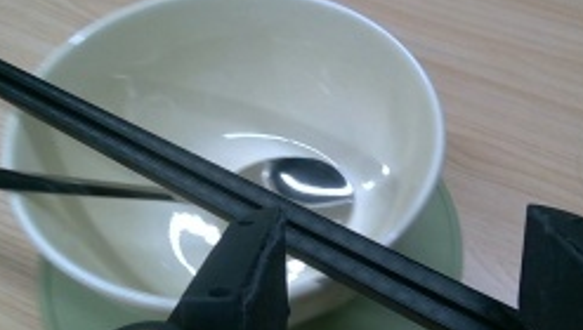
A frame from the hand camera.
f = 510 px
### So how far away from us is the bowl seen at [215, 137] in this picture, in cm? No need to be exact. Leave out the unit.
21

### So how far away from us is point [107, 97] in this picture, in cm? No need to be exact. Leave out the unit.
18

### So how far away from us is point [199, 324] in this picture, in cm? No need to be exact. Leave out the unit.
7

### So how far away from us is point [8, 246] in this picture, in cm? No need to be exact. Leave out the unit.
21

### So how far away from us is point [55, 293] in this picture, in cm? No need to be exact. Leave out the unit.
19

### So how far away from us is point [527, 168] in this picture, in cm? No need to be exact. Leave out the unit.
22

